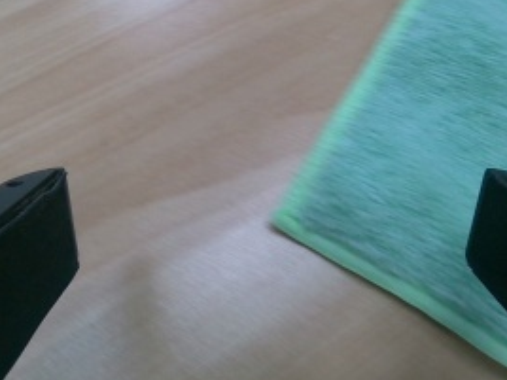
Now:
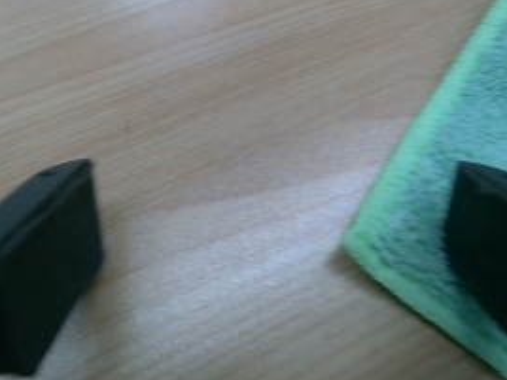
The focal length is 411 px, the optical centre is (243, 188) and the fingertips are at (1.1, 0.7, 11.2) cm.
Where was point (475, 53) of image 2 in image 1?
[385, 47]
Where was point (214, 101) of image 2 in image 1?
[174, 112]
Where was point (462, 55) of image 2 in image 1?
[373, 49]
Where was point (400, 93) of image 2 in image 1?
[326, 89]
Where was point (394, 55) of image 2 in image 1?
[322, 56]
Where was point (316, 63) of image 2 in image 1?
[256, 70]
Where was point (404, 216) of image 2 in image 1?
[327, 190]
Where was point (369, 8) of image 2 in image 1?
[300, 16]
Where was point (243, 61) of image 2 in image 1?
[195, 75]
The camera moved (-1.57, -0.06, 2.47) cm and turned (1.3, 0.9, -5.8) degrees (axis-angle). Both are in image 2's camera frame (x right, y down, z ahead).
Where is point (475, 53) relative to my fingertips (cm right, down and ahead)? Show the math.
Match in image 1: (385, 47)
Lens distortion: small
Without the rotation = (385, 47) rotated by (-1.3, -0.9, 5.8) degrees = (390, 73)
Parallax in x = 390 - 475 = -85 px
Pixels from centre = 390 - 243 = 147 px
Depth = (focal length * move right - pixels from centre * move ahead) / parallax = (411 * (-1.57) - 147 * 2.47) / (-85) = (-645.27 - 363.09) / (-85) = -1008.36 / (-85) = 11.9 cm
Right of the camera = (x - centre x) * depth / focal length = (475 - 243) * 11.9 / 411 = 6.7 cm
Down from the camera = (y - centre y) * depth / focal length = (53 - 188) * 11.9 / 411 = -3.9 cm
From the fingertips = (right, down, depth) - fingertips = (6.7, -3.9, 11.9) - (1.1, 0.7, 11.2) = (5.6, -4.6, 0.7) cm
Is that point where the fingertips would close? no
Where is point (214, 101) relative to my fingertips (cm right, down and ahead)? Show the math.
Match in image 1: (174, 112)
Lens distortion: small
Without the rotation = (174, 112) rotated by (-1.3, -0.9, 5.8) degrees = (175, 115)
Parallax in x = 175 - 214 = -39 px
Pixels from centre = 175 - 243 = -68 px
Depth = (focal length * move right - pixels from centre * move ahead) / parallax = (411 * (-1.57) - (-68) * 2.47) / (-39) = (-645.27 - (-167.96)) / (-39) = -477.31 / (-39) = 12.2 cm
Right of the camera = (x - centre x) * depth / focal length = (214 - 243) * 12.2 / 411 = -0.9 cm
Down from the camera = (y - centre y) * depth / focal length = (101 - 188) * 12.2 / 411 = -2.6 cm
From the fingertips = (right, down, depth) - fingertips = (-0.9, -2.6, 12.2) - (1.1, 0.7, 11.2) = (-2.0, -3.3, 1.0) cm
Is that point where the fingertips would close? no
